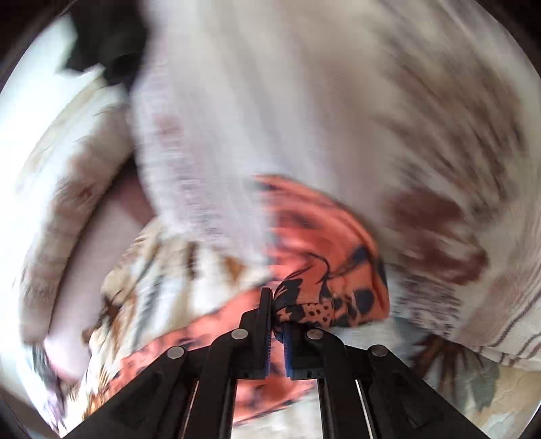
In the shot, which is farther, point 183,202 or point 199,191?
point 183,202

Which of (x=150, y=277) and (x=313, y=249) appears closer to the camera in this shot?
(x=313, y=249)

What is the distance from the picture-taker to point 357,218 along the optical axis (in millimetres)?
94

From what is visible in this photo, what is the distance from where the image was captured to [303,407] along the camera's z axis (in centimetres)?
11.9

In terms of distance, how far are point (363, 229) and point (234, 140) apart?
0.099 metres

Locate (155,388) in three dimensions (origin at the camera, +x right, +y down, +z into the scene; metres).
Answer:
(-0.040, 0.051, 0.047)

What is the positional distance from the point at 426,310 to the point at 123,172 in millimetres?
635

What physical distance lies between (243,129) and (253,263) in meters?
0.157

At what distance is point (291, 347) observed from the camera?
0.252 feet

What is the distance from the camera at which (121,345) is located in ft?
0.972

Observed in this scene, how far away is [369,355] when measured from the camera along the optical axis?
0.209 ft

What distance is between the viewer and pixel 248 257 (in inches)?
9.28

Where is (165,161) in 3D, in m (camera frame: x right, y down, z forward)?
(-0.138, -0.097, 0.226)

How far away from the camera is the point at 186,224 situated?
0.311 metres

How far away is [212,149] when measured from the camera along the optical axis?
0.495 feet

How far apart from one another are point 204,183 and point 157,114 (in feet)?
0.357
